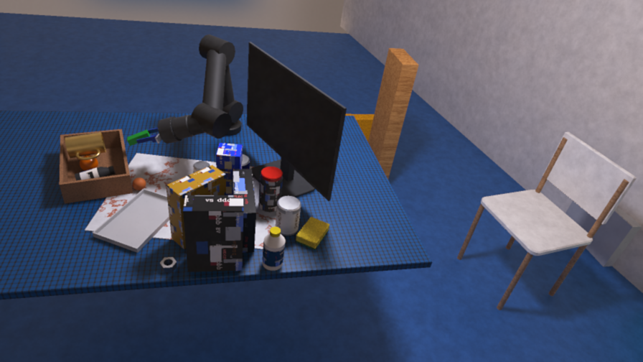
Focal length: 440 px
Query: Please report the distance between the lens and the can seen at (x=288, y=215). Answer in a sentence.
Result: In this image, the depth of the can seen at (x=288, y=215) is roughly 4.4 ft.
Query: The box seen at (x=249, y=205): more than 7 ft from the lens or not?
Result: Nope.
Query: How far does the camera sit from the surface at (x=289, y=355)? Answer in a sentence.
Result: The camera is separated from the surface at (x=289, y=355) by 6.6 ft.
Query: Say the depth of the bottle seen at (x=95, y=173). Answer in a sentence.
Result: In camera coordinates, the bottle seen at (x=95, y=173) has a depth of 4.7 ft.
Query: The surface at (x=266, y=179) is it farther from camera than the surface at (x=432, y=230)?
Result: Nope.
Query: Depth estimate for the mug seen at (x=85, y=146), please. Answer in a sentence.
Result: The camera depth at the mug seen at (x=85, y=146) is 4.8 ft.
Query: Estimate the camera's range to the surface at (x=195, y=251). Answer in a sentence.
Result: Along the camera's viewing axis, the surface at (x=195, y=251) is 3.9 ft out.
